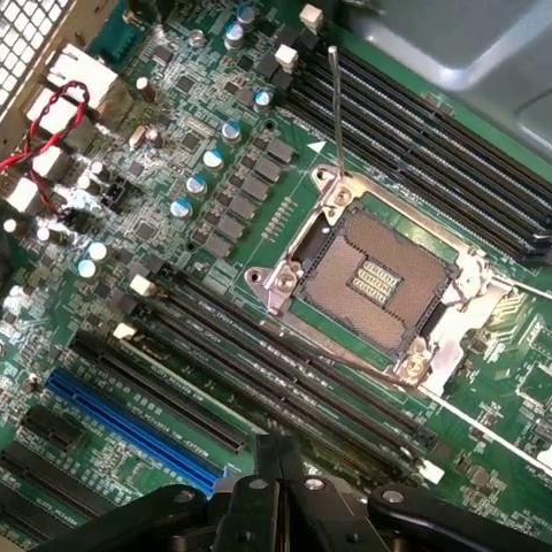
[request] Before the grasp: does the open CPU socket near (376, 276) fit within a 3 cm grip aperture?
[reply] no
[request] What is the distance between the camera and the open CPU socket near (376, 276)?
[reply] I'd estimate 210 mm.
